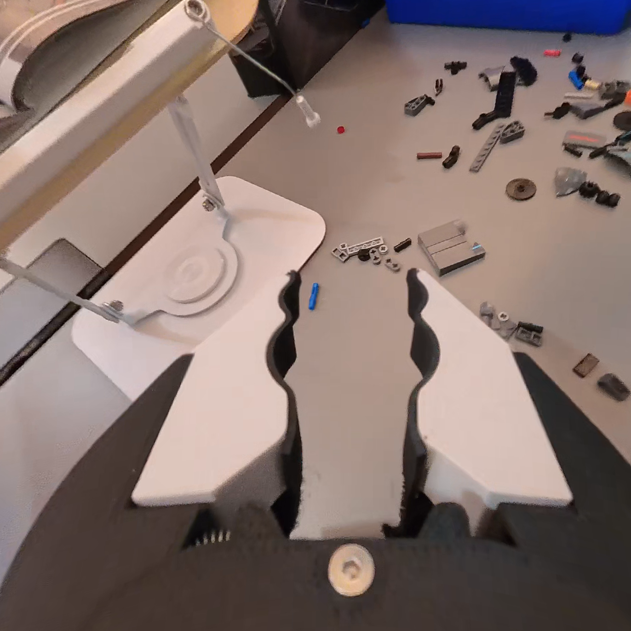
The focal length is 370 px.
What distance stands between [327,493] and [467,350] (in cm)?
19.1

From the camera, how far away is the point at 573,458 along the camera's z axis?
0.205 feet

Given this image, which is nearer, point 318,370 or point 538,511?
point 538,511

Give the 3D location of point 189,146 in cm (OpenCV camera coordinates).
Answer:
(-9.6, -13.4, 30.6)

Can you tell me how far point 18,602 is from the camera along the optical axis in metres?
0.055

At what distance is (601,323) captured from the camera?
9.23 inches

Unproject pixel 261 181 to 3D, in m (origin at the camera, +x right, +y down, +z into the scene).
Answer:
(-0.052, -0.142, 0.403)

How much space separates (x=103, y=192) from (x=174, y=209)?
0.118 meters

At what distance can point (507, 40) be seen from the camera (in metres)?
0.391

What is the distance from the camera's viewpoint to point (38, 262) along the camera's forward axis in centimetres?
44.9

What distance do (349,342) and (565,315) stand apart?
0.158m

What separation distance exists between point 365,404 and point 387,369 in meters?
0.030

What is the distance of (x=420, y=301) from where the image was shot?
116 millimetres

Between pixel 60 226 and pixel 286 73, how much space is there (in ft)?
1.052

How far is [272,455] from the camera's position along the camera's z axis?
0.230 ft

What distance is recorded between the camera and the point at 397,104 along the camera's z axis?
1.302 ft

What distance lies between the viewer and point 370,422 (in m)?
0.256

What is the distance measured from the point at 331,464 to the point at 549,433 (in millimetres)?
203

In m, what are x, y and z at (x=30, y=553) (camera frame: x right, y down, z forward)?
(-0.041, 0.035, 0.060)
